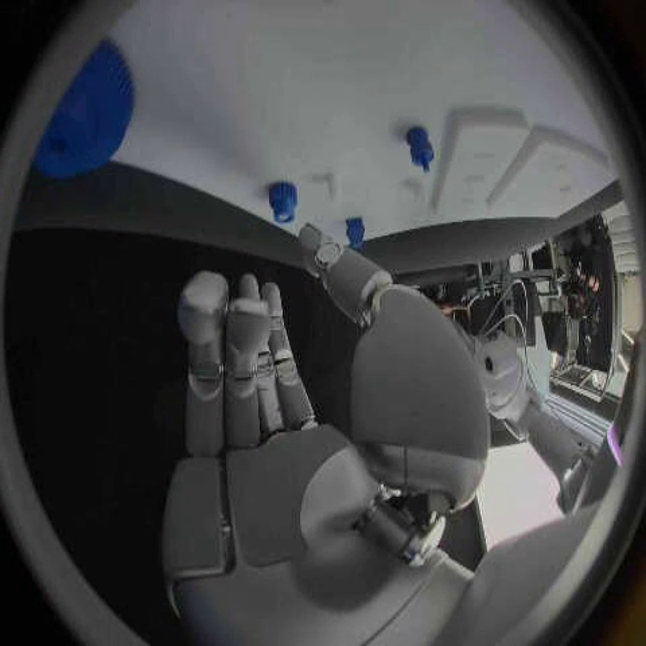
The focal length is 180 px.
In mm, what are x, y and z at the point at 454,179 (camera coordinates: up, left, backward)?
(92, -111, -106)

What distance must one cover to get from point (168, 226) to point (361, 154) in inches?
7.26

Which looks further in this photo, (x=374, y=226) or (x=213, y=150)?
(x=374, y=226)

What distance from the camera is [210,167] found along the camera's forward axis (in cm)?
8.9

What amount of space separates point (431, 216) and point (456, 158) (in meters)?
0.111

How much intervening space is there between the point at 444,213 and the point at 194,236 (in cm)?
29.4

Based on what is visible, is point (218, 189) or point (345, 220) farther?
point (345, 220)

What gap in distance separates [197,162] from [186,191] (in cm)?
3.4

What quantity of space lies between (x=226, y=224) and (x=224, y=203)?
0.129 feet

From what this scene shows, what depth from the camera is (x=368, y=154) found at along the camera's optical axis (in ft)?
0.327

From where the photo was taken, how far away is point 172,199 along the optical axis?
0.105 m

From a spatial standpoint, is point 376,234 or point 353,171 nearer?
point 353,171

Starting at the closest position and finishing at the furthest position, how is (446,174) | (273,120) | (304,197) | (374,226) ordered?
(273,120) < (446,174) < (304,197) < (374,226)

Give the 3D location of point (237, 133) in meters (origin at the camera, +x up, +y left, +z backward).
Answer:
(0.081, 0.043, -0.073)

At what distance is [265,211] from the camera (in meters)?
0.156

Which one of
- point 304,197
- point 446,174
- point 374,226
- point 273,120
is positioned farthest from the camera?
point 374,226

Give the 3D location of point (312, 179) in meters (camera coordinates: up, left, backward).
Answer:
(0.087, 0.004, -0.124)

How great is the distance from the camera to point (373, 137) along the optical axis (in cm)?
8.6

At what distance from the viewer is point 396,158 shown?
4.01 inches

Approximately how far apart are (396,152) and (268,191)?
0.323 feet

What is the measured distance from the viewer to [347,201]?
15.7cm

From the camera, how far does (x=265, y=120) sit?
0.228ft

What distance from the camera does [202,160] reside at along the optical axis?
82 mm
